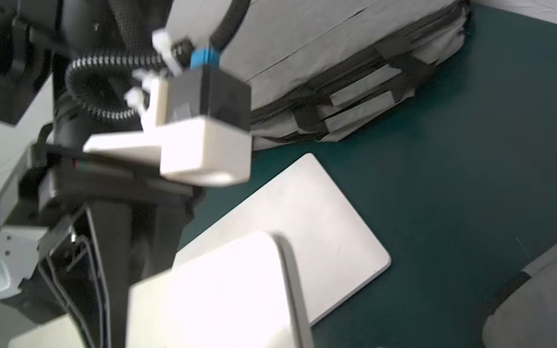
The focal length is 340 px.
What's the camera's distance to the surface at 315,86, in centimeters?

Maybe 49.9 cm.

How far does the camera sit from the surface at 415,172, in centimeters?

It's about 43.6 cm away.

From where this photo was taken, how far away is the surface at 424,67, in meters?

0.477 m.

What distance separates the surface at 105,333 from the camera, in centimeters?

Maybe 16.3 cm.

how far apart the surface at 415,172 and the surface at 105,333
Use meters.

Roughly 0.386 m.

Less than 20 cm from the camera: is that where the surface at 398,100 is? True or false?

False

